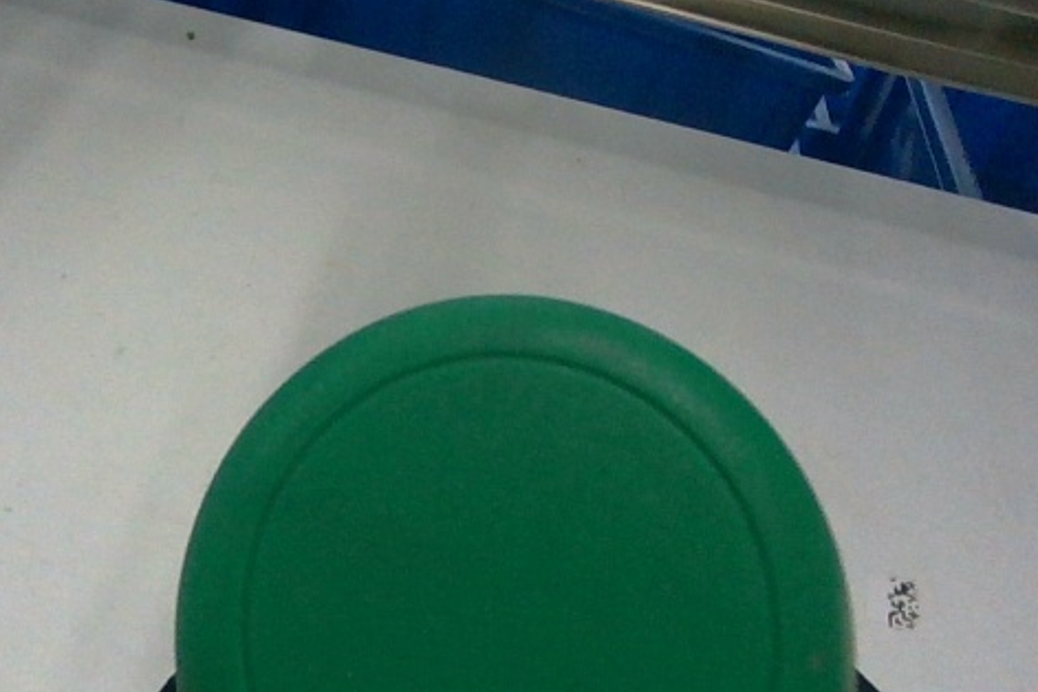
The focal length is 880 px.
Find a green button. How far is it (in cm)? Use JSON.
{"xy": [519, 580], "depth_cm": 6.4}
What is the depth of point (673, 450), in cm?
6.6
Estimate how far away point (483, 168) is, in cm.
41.6
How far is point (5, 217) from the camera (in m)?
0.363
